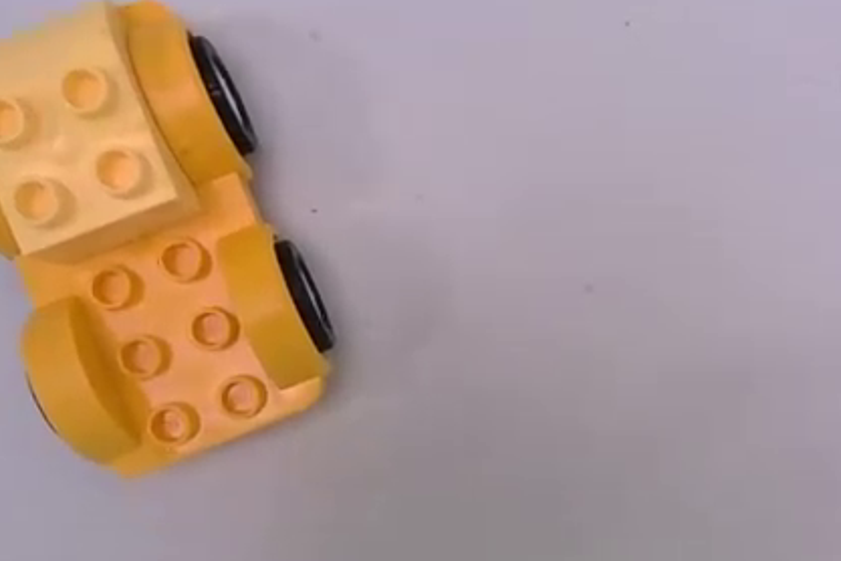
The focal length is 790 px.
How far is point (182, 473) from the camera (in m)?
0.19
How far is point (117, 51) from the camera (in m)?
0.15
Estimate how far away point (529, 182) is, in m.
0.20
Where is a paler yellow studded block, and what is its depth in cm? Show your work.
Position in the image: (89, 138)
Edge pixels: (44, 25), (209, 446)
Apparent size = sqrt((209 - 44)^2 + (446 - 25)^2) = 452 px
Real size ≈ 8.8 cm
Depth = focal length * real size / apparent size = 790 * 8.8 / 452 = 15.4 cm
